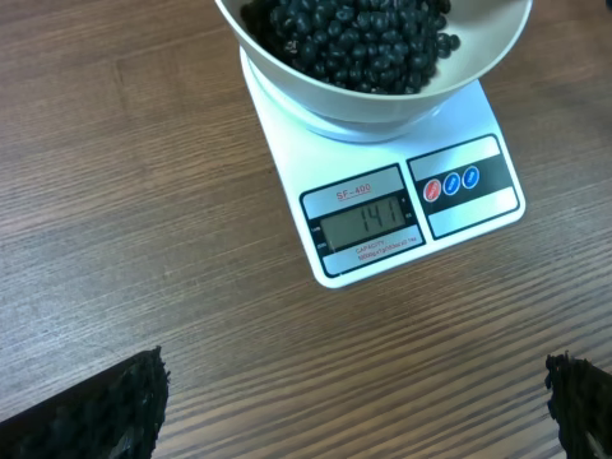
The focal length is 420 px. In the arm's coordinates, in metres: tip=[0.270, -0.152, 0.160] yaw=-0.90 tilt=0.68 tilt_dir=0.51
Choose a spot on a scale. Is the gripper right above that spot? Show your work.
Scale: pixel (402, 189)
Where the gripper would land: (330, 340)
Error right in the picture ≈ 0.042 m
Error up in the picture ≈ 0.095 m
Picture right, in the arm's axes = (cos(yaw), sin(yaw)) = (cos(-0.90), sin(-0.90)) = (0.622, -0.783)
Picture up, in the arm's axes = (-sin(yaw), cos(yaw)) = (0.783, 0.622)
Move = error right * picture right + error up * picture up = 0.042 * (0.622, -0.783) + 0.095 * (0.783, 0.622) = (0.101, 0.026) m
New position = tip + move = (0.270, -0.152) + (0.101, 0.026) = (0.371, -0.126) m
Distance to move = sqrt(0.101^2 + 0.026^2) = 0.104 m
Lined up (within 0.02 m)? 0.104 >= 0.02, so no
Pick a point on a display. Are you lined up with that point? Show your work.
Display: pixel (371, 218)
Where the gripper would land: (330, 340)
Error right in the picture ≈ 0.023 m
Error up in the picture ≈ 0.076 m
Picture right, in the arm's axes = (cos(yaw), sin(yaw)) = (cos(-0.90), sin(-0.90)) = (0.622, -0.783)
Picture up, in the arm's axes = (-sin(yaw), cos(yaw)) = (0.783, 0.622)
Move = error right * picture right + error up * picture up = 0.023 * (0.622, -0.783) + 0.076 * (0.783, 0.622) = (0.074, 0.029) m
New position = tip + move = (0.270, -0.152) + (0.074, 0.029) = (0.344, -0.123) m
Distance to move = sqrt(0.074^2 + 0.029^2) = 0.079 m
Lined up (within 0.02 m)? 0.079 >= 0.02, so no
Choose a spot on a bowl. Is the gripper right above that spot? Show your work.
Bowl: pixel (487, 21)
Where the gripper would land: (330, 340)
Error right in the picture ≈ 0.083 m
Error up in the picture ≈ 0.185 m
Picture right, in the arm's axes = (cos(yaw), sin(yaw)) = (cos(-0.90), sin(-0.90)) = (0.622, -0.783)
Picture up, in the arm's axes = (-sin(yaw), cos(yaw)) = (0.783, 0.622)
Move = error right * picture right + error up * picture up = 0.083 * (0.622, -0.783) + 0.185 * (0.783, 0.622) = (0.196, 0.050) m
New position = tip + move = (0.270, -0.152) + (0.196, 0.050) = (0.466, -0.102) m
Distance to move = sqrt(0.196^2 + 0.050^2) = 0.202 m
Lined up (within 0.02 m)? 0.202 >= 0.02, so no
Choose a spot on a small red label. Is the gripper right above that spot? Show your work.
Small red label: pixel (434, 185)
Where the gripper would land: (330, 340)
Error right in the picture ≈ 0.064 m
Error up in the picture ≈ 0.100 m
Picture right, in the arm's axes = (cos(yaw), sin(yaw)) = (cos(-0.90), sin(-0.90)) = (0.622, -0.783)
Picture up, in the arm's axes = (-sin(yaw), cos(yaw)) = (0.783, 0.622)
Move = error right * picture right + error up * picture up = 0.064 * (0.622, -0.783) + 0.100 * (0.783, 0.622) = (0.118, 0.012) m
New position = tip + move = (0.270, -0.152) + (0.118, 0.012) = (0.388, -0.140) m
Distance to move = sqrt(0.118^2 + 0.012^2) = 0.119 m
Lined up (within 0.02 m)? 0.119 >= 0.02, so no
